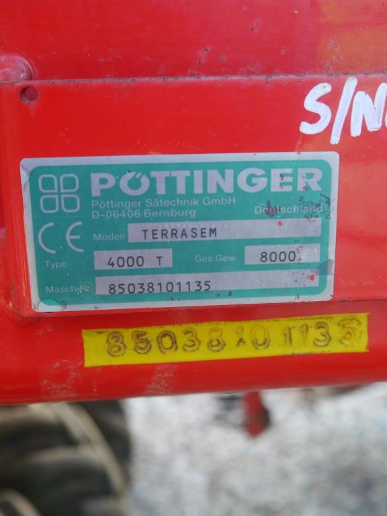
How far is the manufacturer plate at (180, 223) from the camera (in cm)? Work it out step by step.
Endpoints: (25, 235), (335, 227)
True size ≈ 10.4 cm
Size in pixels = √((335 − 25)² + (235 − 227)²) = 310 px
Focal length ≈ 680 px
Depth = focal length × true size ÷ size in pixels = 680 × 10.4 ÷ 310 = 22.8 cm
